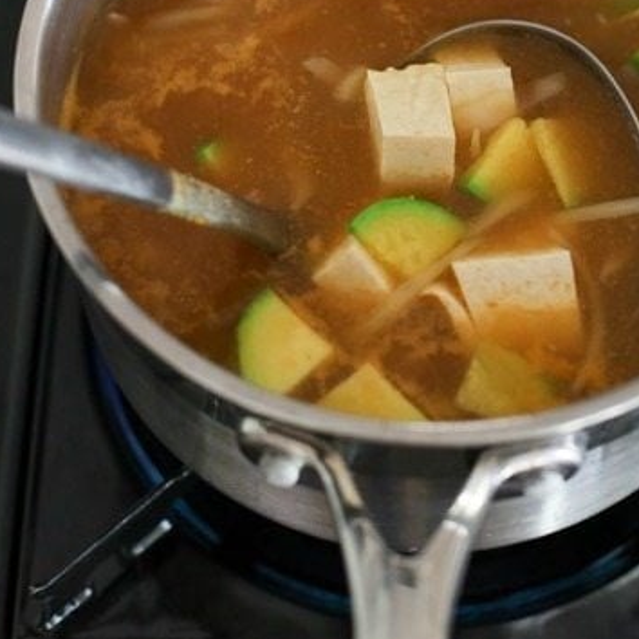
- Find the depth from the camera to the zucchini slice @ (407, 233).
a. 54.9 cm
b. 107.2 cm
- a
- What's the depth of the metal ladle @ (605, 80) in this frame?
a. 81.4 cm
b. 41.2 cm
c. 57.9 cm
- c
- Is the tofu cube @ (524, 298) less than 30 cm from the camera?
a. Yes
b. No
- b
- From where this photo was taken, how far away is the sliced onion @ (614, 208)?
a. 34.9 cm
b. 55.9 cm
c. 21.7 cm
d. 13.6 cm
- b
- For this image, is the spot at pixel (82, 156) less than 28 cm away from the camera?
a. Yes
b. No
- b
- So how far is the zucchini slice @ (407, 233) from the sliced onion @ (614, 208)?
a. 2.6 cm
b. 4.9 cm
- b
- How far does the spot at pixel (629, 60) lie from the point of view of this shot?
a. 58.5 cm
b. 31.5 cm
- a
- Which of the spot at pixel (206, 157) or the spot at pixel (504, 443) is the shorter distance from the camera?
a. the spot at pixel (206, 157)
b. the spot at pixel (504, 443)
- b
